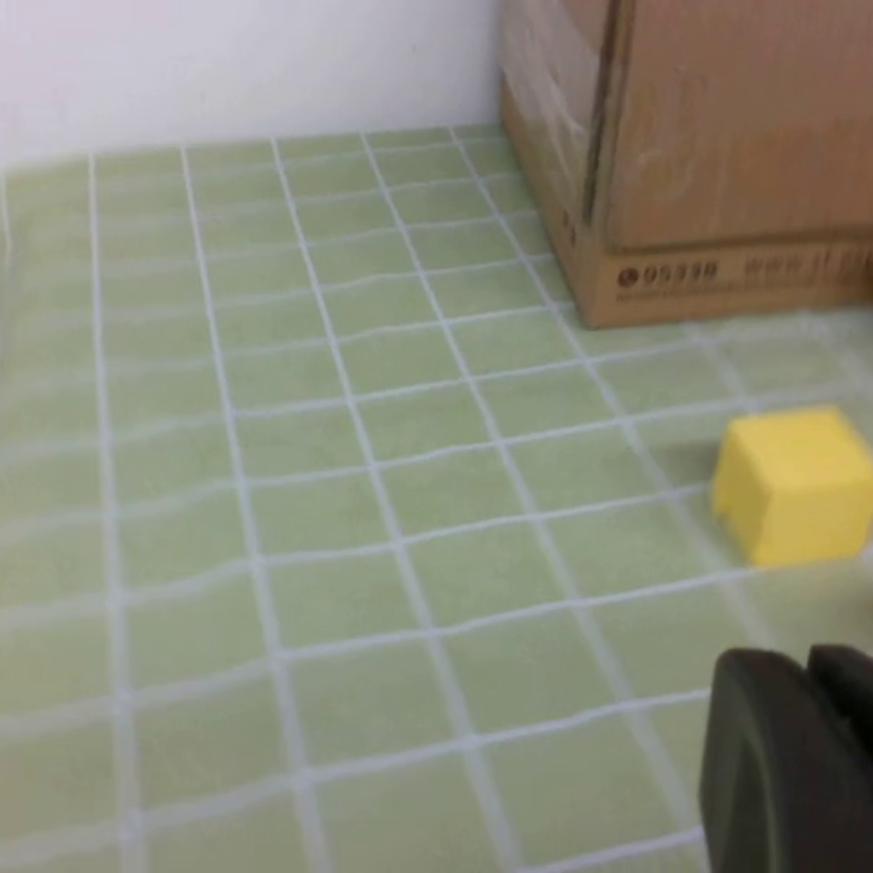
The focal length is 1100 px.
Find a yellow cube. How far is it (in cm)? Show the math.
Position in the image: (795, 482)
Edge pixels: (787, 412), (808, 563)
Size in the image = sqrt((808 - 787)^2 + (563 - 412)^2) = 152 px
Physical size: about 5.1 cm
Distance from the camera = focal length * physical size / size in the image = 1100 * 5.1 / 152 = 36.9 cm
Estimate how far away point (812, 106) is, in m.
0.41
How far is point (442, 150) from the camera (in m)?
0.62
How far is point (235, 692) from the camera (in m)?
0.34
